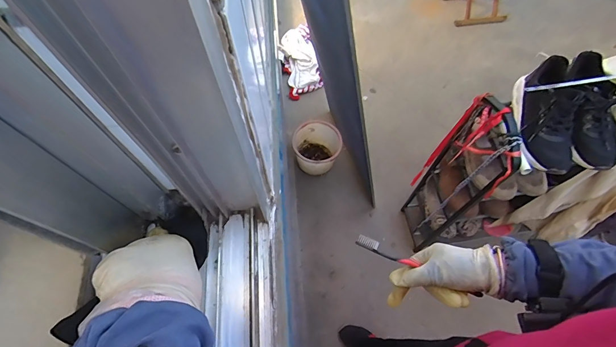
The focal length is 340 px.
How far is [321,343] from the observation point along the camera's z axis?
1209 mm

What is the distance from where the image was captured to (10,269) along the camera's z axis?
1.184 ft

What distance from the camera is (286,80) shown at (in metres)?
1.69

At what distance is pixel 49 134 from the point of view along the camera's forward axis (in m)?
0.25

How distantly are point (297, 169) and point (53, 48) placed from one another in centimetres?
129.8

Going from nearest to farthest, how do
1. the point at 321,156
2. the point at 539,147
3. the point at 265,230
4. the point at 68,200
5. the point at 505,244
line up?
the point at 68,200, the point at 265,230, the point at 505,244, the point at 539,147, the point at 321,156

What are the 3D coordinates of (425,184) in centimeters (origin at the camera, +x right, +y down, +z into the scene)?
(41.6, 3.9, 118.9)

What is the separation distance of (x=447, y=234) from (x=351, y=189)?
45.6cm

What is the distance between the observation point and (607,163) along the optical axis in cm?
68.0

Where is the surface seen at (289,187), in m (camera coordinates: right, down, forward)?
(-0.074, 0.056, 1.353)

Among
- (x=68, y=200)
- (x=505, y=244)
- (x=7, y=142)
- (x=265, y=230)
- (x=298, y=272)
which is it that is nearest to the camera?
(x=7, y=142)

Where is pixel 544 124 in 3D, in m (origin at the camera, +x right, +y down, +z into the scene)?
(0.493, -0.102, 0.705)

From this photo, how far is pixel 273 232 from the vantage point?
39.9 centimetres

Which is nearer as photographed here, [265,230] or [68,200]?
[68,200]

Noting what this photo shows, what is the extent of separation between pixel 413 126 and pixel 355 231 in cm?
73.1

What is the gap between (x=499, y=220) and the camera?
1038 mm

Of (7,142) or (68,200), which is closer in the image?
(7,142)

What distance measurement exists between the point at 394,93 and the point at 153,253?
1702 mm

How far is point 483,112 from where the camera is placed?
2.560ft

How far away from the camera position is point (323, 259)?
4.351 feet

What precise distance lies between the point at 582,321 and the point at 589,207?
2.532 feet

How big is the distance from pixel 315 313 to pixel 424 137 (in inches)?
42.43

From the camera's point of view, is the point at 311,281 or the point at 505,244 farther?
the point at 311,281
